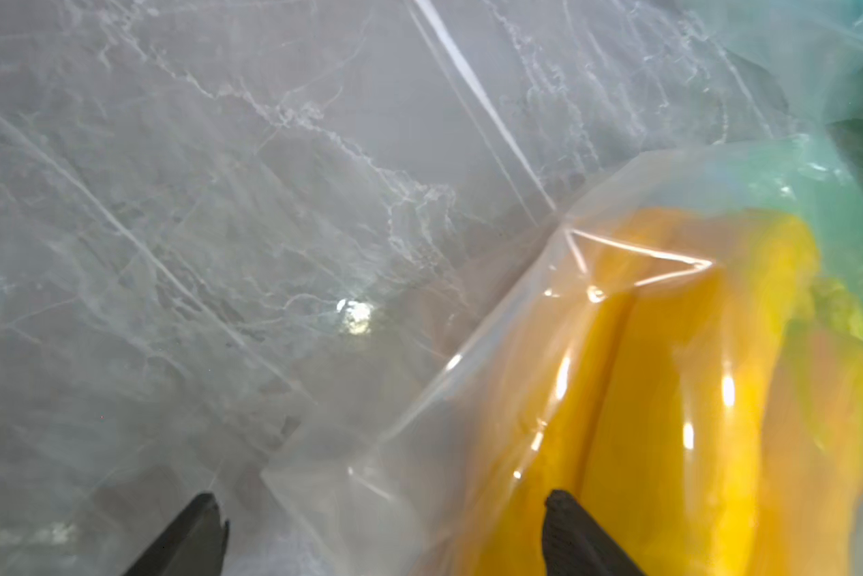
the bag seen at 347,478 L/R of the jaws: left
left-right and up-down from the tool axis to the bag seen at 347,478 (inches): left: 0.4, down: 1.0
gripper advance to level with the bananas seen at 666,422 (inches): 0.8
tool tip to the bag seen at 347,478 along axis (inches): 1.1
